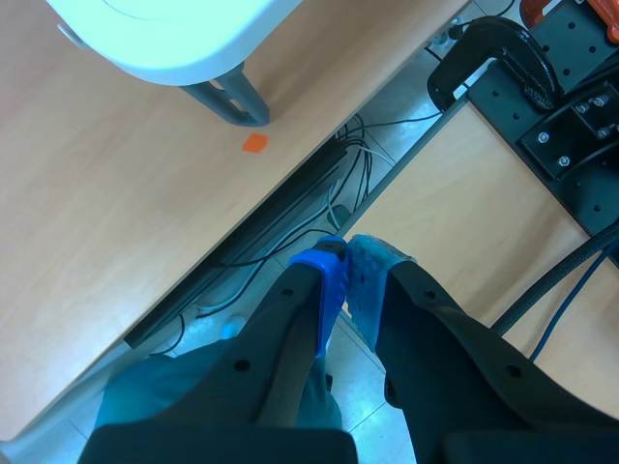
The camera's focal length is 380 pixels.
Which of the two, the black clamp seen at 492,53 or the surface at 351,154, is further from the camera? the surface at 351,154
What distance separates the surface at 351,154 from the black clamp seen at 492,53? 68.1 centimetres
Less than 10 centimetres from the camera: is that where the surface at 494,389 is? yes
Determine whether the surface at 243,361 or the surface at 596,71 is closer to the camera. the surface at 243,361
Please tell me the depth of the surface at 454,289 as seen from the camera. 38.9 centimetres
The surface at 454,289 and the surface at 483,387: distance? 34.5 centimetres
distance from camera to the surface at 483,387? 6.4 centimetres
